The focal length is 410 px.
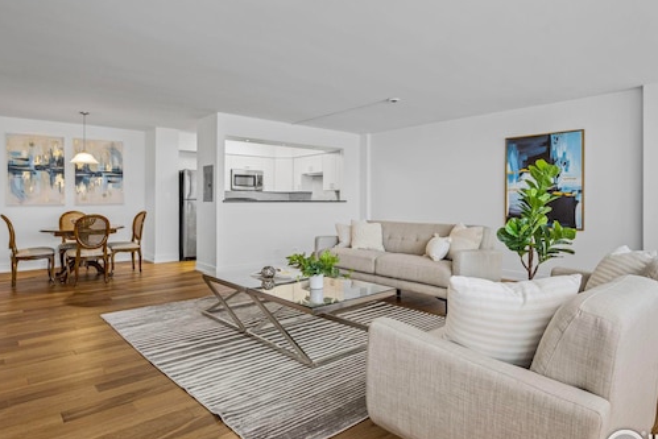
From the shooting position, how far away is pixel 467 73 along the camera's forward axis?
4078 mm

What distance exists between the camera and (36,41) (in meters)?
3.35

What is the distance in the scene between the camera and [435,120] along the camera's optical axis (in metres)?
6.58

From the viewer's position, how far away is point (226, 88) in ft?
15.6

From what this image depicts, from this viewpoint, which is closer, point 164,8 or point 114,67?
point 164,8

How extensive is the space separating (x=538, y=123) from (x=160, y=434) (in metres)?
5.51

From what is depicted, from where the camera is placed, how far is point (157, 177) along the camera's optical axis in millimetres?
7450

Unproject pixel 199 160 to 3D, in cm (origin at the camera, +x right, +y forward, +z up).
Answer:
(-204, 652, 95)

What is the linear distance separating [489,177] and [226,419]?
5111 millimetres

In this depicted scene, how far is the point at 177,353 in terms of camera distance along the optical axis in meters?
3.06

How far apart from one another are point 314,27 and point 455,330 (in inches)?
96.0

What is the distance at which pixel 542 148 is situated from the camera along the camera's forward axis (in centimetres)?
538

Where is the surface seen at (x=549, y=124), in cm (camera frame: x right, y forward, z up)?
(296, 532, 128)

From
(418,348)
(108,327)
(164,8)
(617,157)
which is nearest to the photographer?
(418,348)

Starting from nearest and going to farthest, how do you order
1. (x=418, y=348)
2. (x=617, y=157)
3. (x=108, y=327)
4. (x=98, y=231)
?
(x=418, y=348), (x=108, y=327), (x=617, y=157), (x=98, y=231)

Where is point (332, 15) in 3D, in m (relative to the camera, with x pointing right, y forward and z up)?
(0.03, 2.80, 1.43)

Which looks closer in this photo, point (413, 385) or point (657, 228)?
point (413, 385)

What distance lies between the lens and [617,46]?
3.28 metres

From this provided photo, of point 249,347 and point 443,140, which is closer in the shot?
point 249,347

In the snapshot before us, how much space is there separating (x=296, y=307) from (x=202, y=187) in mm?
4095

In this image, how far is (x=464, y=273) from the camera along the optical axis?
391 cm

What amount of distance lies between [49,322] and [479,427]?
13.1 ft

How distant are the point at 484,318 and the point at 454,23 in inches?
90.5
